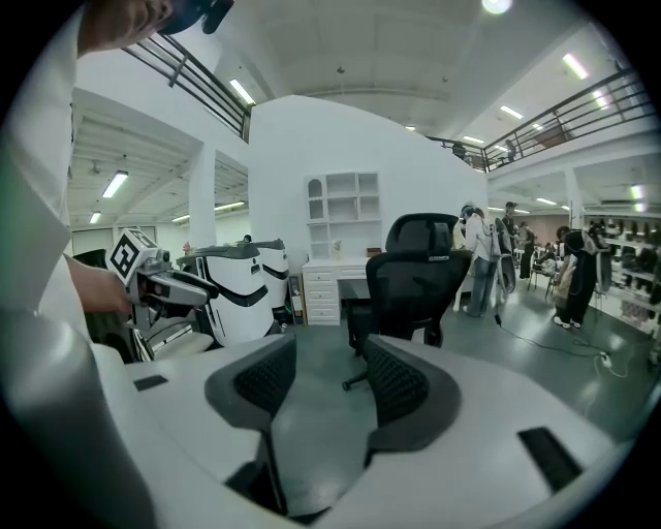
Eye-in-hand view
### how far is it pixel (332, 229) to pixel (302, 258)
Measure in m. Roughly is fine. Leave out the unit.
0.6

### From the camera, how far is pixel (291, 158), in m? Roughly is fine. Leave out the unit.
2.1

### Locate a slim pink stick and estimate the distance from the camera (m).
not in frame

### what's the real distance the chair seen at (413, 285) to pixel (476, 260)
Measure in m. Roughly is fine. Leave out the unit.
1.8

